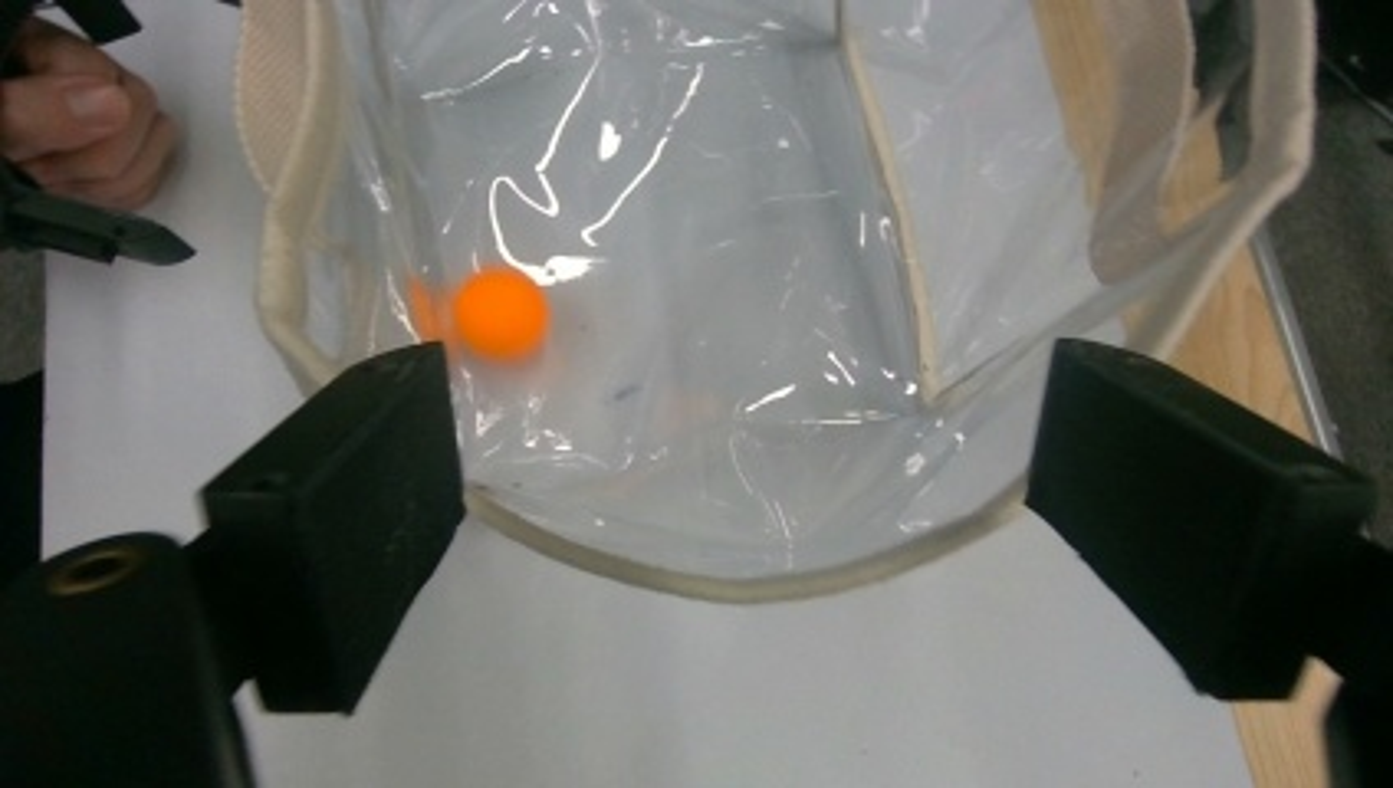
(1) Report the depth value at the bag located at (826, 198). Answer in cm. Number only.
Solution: 35.2
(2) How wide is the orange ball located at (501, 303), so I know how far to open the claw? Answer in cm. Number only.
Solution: 3.8
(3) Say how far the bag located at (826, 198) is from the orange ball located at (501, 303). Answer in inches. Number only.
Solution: 6.6
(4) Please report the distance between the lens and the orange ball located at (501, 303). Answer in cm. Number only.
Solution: 29.4
